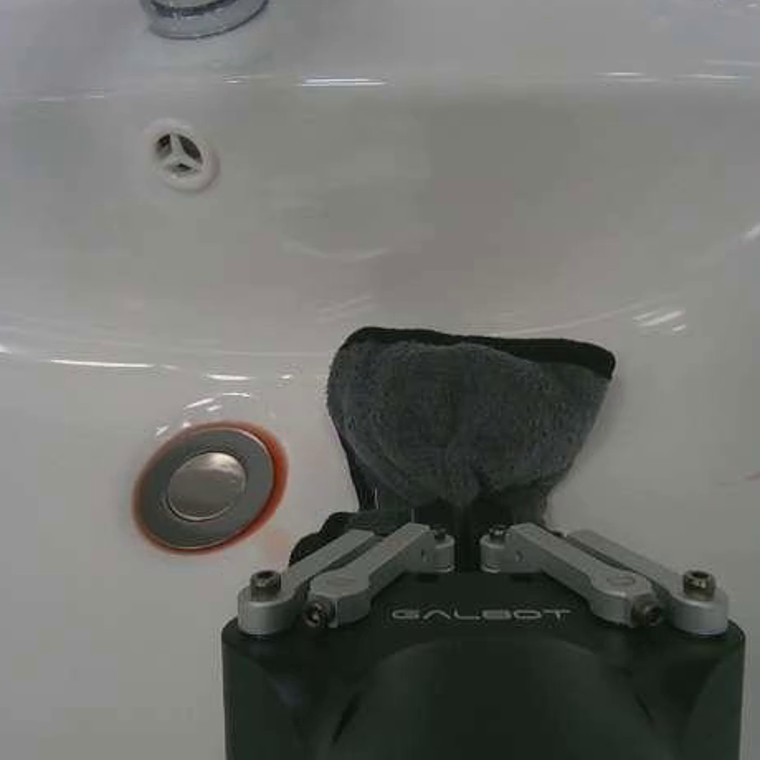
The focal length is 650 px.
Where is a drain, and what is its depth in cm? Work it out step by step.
Position in the image: (209, 486)
Opposite edges: (140, 520), (273, 453)
Span in the image = √((273 − 140)² + (520 − 453)²) = 149 px
Real span ≈ 6.2 cm
Depth = focal length × real span ÷ span in the image = 650 × 6.2 ÷ 149 = 27.0 cm
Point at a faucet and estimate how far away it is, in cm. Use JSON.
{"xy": [190, 0], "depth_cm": 23.6}
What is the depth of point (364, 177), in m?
0.24
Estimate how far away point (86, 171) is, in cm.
25.2
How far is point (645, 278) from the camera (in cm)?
24.7
